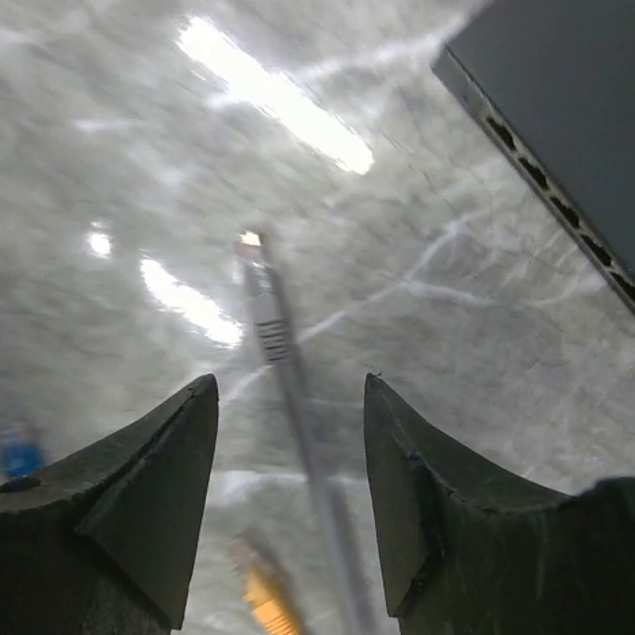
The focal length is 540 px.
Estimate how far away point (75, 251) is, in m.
0.181
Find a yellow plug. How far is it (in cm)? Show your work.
Position in the image: (264, 596)
Edge pixels: (249, 605), (282, 589)
Size in pixels = √((282 − 249)² + (605 − 589)²) = 37 px
True size ≈ 1.3 cm
Distance = focal length × true size / size in pixels = 540 × 1.3 / 37 = 19.0 cm
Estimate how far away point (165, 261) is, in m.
0.179
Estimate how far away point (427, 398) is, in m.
0.181
